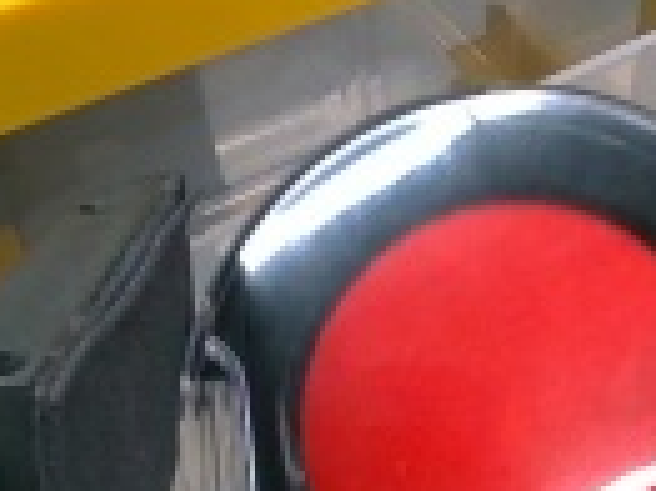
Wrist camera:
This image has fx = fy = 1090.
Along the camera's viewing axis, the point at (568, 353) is 82 mm out.
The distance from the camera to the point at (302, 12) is 114 mm.
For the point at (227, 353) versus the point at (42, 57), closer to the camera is the point at (227, 353).
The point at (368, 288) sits 85 mm from the camera.
